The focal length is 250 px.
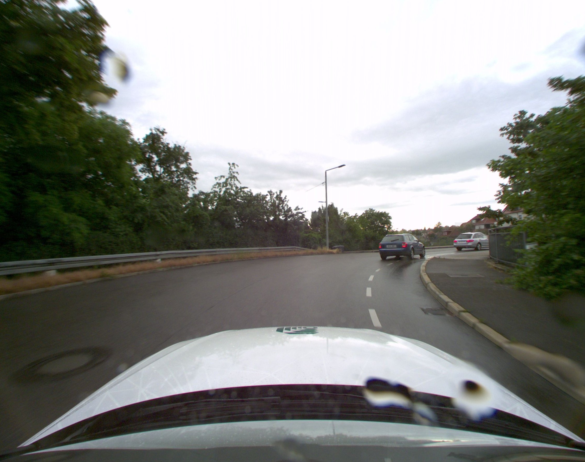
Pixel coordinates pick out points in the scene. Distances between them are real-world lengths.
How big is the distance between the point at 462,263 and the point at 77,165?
1494 centimetres

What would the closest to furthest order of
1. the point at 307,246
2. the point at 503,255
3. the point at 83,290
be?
the point at 83,290
the point at 503,255
the point at 307,246

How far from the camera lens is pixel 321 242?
2849 centimetres

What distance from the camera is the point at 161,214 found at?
44.4 feet

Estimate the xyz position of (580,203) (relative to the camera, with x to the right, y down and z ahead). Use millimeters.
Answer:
(6333, -607, 5528)

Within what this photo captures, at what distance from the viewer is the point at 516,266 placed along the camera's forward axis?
6092 mm

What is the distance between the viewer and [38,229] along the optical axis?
32.7 feet

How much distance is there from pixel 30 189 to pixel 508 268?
15986 millimetres

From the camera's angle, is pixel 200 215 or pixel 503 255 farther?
pixel 200 215

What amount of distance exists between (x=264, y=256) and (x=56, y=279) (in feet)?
39.3

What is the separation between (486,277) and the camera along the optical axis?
6545 mm

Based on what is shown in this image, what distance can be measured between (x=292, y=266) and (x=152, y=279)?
5.82m

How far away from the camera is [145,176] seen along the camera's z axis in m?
16.1

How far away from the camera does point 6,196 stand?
27.0ft

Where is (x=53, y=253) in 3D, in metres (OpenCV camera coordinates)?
(-9.53, 0.89, 10.07)

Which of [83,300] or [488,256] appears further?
[488,256]

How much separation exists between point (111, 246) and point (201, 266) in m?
4.17

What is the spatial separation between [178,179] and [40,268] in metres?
13.0

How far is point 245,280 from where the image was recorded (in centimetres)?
811

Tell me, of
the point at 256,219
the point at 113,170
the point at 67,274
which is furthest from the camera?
the point at 256,219

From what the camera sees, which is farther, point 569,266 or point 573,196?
point 573,196

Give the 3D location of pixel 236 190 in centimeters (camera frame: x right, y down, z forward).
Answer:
(-452, -322, 2028)

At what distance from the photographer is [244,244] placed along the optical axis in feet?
65.7
